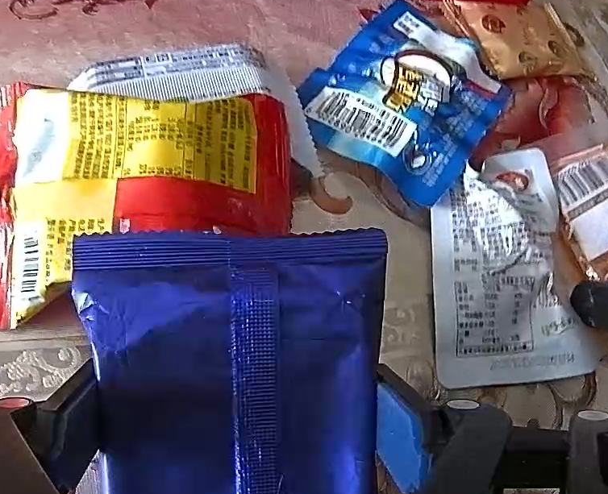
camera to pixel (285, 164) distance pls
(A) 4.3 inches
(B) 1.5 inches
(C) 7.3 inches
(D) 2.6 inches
C
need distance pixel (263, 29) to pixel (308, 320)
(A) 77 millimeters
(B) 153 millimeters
B
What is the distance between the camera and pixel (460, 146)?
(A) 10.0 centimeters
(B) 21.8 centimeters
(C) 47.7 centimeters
B
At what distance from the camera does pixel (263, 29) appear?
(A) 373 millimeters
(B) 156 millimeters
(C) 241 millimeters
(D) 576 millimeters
C
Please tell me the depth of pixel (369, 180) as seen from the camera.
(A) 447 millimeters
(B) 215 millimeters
B
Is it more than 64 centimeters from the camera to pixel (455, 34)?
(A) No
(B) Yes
A
